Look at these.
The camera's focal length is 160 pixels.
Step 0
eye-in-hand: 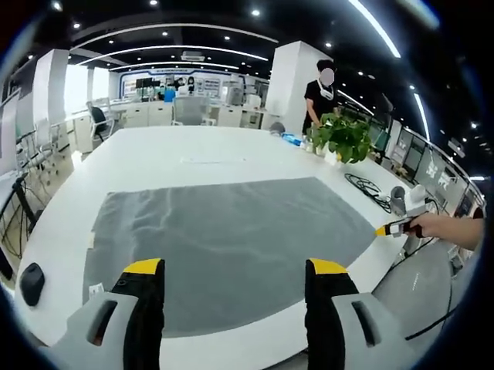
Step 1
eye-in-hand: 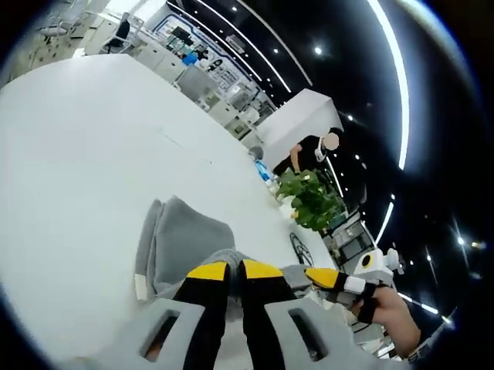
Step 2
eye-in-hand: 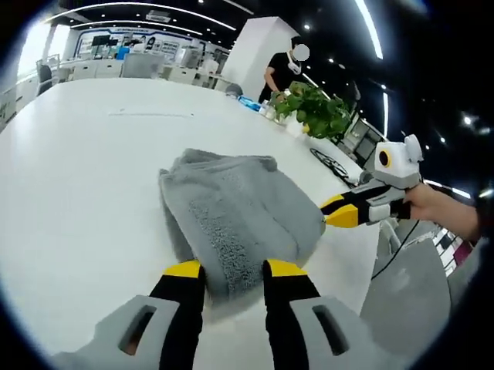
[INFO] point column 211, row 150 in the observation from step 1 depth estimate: 58.3 cm.
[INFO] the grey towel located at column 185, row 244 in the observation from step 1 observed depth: 24.4 cm.
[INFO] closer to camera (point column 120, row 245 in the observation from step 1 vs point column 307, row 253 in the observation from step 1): Point column 120, row 245 in the observation from step 1.
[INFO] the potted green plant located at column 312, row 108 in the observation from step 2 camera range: 62.0 cm.
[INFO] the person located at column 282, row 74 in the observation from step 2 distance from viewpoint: 130.5 cm.
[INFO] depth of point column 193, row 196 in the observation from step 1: 35.0 cm.
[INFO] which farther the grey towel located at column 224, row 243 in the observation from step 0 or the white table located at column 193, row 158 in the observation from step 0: The white table.
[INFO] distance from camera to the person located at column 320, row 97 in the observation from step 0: 139.4 cm.
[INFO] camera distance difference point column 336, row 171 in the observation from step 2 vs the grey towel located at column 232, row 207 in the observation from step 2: 42.3 cm.
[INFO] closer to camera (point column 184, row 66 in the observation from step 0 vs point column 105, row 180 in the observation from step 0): Point column 105, row 180 in the observation from step 0.
